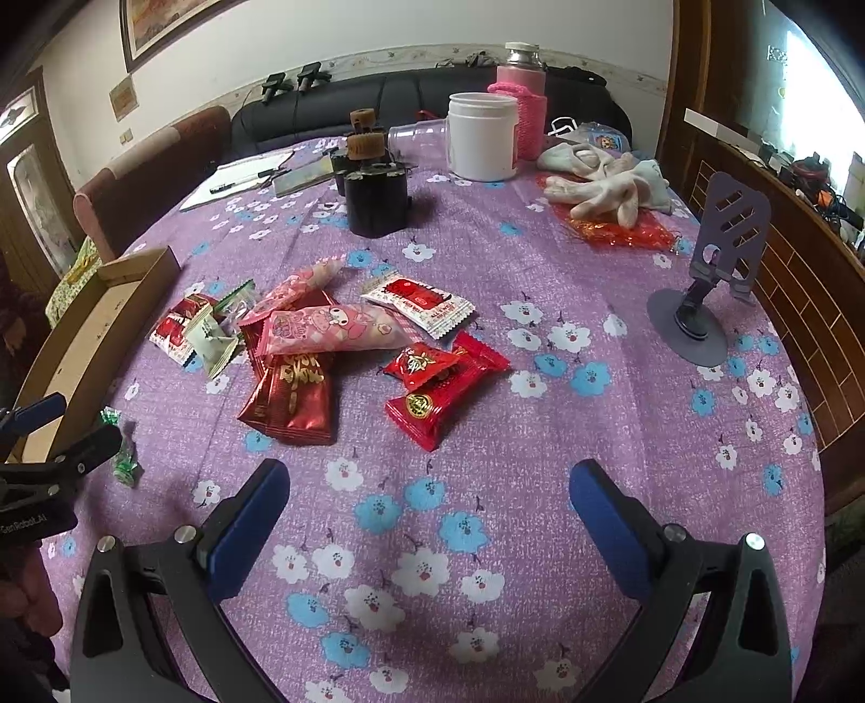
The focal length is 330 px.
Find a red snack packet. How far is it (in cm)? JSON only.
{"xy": [421, 413], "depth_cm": 16.4}
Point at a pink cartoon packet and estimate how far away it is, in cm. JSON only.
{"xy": [325, 328], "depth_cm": 17.8}
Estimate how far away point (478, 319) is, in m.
0.22
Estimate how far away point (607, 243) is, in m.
0.26
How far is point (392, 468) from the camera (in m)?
0.16
